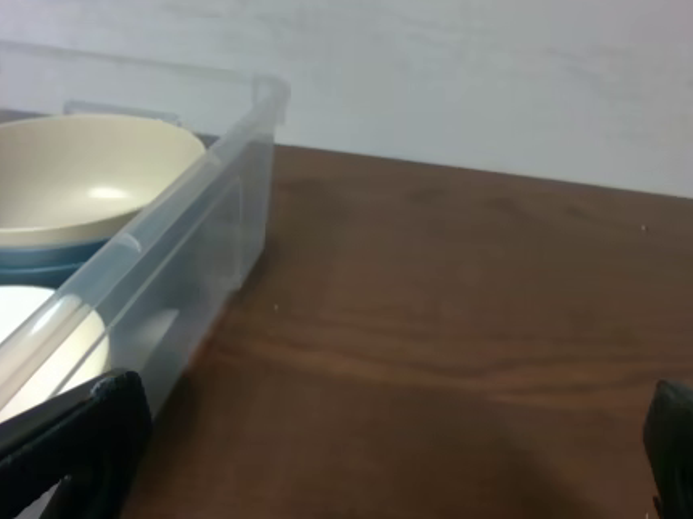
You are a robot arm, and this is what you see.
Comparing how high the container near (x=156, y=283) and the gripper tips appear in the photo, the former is higher.
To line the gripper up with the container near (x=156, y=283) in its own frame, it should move 4 in to the left and 2 in down.
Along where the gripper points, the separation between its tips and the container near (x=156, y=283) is 5 in.
